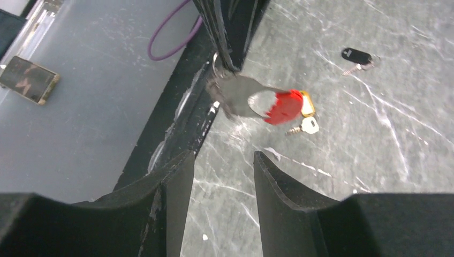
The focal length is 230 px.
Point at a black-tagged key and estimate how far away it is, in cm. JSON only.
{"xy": [354, 55], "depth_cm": 39.7}
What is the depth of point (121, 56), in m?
0.500
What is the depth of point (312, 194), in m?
0.081
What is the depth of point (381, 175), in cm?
34.5
